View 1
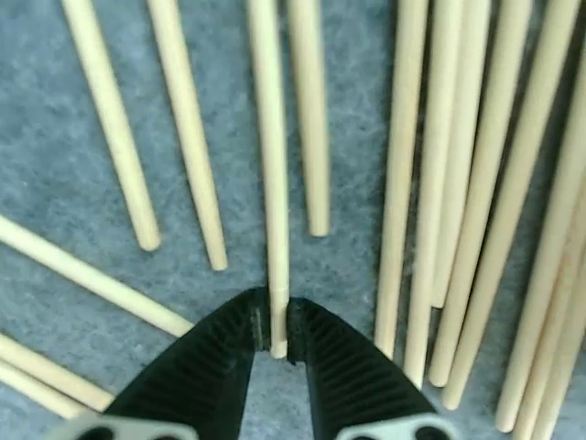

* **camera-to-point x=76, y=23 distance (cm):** 9
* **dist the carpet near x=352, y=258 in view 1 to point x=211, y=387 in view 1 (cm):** 5
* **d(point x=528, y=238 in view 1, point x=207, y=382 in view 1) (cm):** 9
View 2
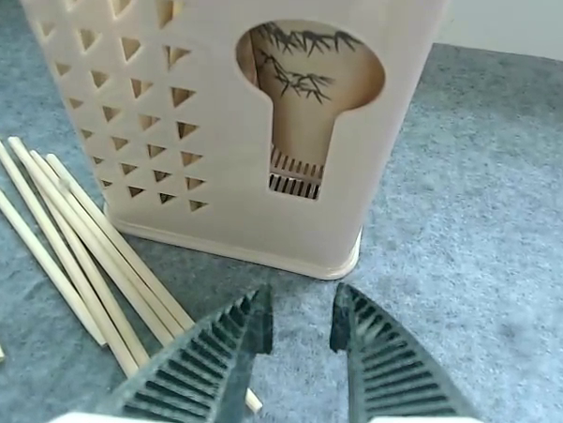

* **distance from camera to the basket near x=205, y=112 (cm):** 16
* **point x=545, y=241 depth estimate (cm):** 25
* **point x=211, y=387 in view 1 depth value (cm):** 9
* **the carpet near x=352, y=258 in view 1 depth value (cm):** 11
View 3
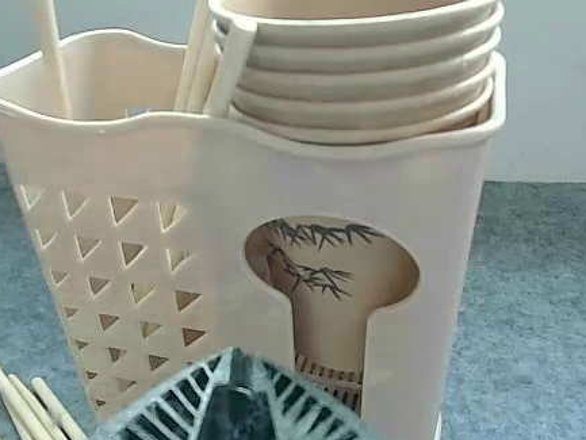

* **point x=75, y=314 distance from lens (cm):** 21
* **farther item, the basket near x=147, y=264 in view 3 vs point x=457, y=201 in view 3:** basket near x=147, y=264 in view 3
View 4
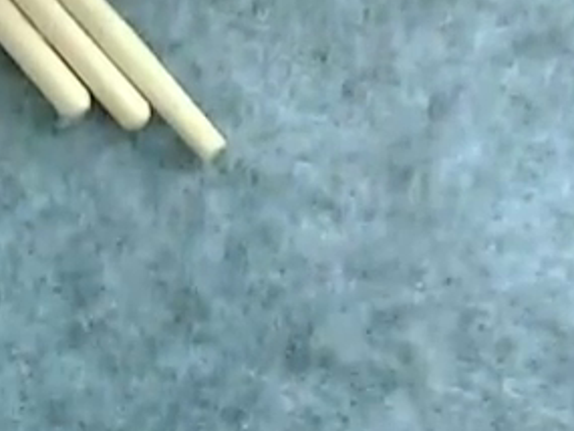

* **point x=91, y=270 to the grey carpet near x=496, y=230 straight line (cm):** 6
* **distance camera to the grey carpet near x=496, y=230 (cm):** 15
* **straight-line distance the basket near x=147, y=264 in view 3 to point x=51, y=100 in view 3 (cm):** 7
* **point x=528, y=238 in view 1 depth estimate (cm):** 11
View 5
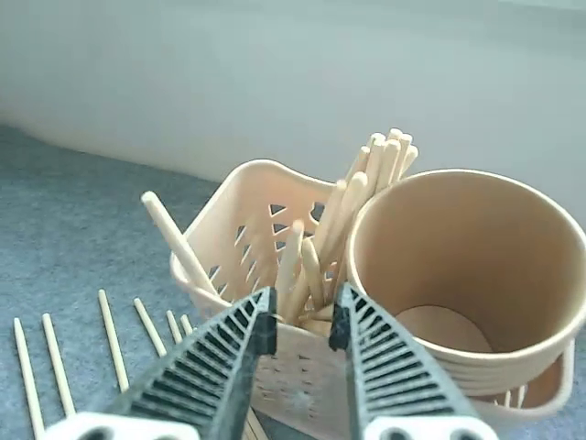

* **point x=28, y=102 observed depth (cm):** 62
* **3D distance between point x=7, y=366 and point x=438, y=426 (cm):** 34
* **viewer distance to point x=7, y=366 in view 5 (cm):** 30
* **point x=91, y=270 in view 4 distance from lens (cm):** 14
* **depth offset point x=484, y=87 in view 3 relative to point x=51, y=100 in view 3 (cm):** -5
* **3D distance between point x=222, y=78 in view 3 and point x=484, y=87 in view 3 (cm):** 6
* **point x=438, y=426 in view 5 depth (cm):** 7
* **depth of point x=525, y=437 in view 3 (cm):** 26
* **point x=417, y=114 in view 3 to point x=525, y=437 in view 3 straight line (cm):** 18
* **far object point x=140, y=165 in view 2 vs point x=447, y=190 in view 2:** point x=447, y=190 in view 2
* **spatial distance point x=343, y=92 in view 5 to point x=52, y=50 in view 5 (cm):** 40
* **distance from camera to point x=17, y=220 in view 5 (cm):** 45
